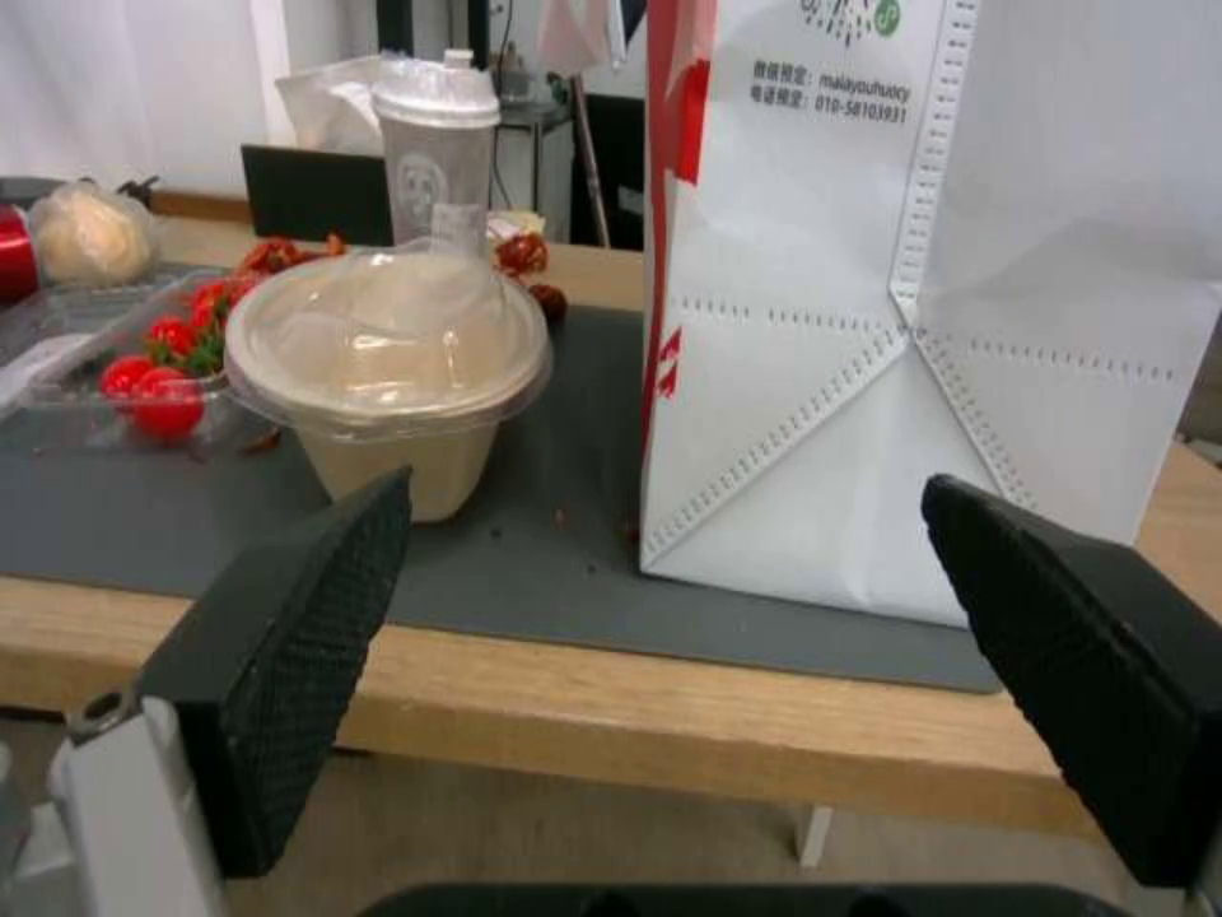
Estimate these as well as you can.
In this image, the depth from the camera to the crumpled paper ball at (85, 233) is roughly 531 millimeters.
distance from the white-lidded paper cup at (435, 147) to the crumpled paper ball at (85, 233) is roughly 358 millimeters
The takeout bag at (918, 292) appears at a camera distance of 237 millimeters.
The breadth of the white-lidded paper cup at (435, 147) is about 76 millimeters.
